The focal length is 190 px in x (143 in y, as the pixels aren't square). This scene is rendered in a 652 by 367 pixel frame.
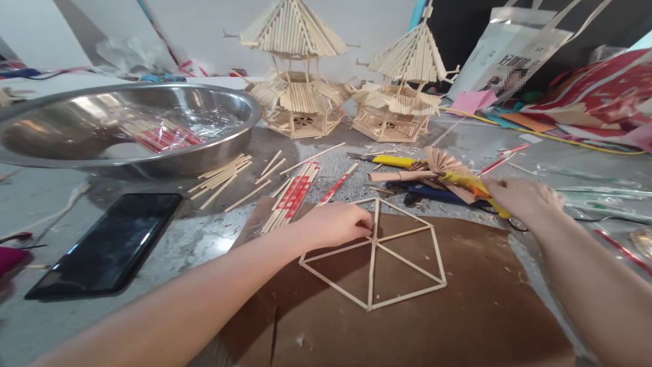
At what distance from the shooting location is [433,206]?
0.310 m

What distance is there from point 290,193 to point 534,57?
843 millimetres

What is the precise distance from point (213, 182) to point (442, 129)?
608 millimetres

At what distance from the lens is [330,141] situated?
463mm

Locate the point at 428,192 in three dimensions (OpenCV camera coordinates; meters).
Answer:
(0.187, 0.022, 0.320)

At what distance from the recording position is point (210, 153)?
0.350 m

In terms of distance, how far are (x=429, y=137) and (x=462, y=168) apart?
0.182 meters

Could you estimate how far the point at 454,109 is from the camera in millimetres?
615

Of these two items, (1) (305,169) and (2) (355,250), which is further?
(1) (305,169)

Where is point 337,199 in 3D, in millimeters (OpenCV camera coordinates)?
(22, 37, 326)

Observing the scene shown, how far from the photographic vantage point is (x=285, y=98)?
378 millimetres

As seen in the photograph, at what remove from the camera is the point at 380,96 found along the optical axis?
410 mm

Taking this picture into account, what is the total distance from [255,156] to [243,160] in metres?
0.026

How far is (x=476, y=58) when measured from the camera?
22.92 inches

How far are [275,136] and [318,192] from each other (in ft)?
0.789

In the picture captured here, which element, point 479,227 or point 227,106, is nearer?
point 479,227

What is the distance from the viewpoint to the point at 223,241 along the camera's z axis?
0.272 m

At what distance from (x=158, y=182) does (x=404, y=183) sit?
418mm

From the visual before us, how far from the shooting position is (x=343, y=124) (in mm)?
528

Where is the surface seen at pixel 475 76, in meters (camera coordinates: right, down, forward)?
(0.511, -0.484, 0.595)

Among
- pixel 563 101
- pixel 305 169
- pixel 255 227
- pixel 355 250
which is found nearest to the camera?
pixel 355 250

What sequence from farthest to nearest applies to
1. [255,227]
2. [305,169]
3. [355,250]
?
[305,169] > [255,227] > [355,250]
